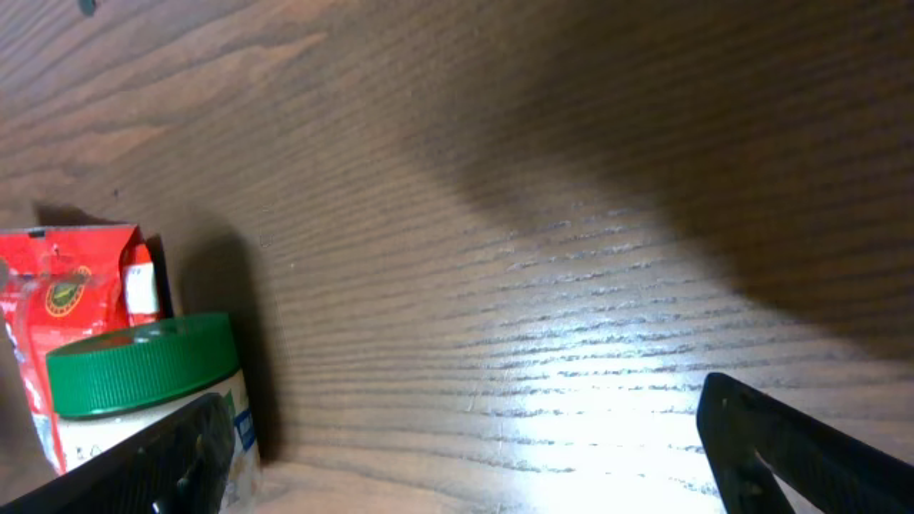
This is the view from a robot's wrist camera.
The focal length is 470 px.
Q: does the gripper need to shift right to line up with the jar
Return a boolean.
A: False
Q: Tell me how much farther the gripper must advance to line up with the jar. A rough figure will do.
A: 0.06 metres.
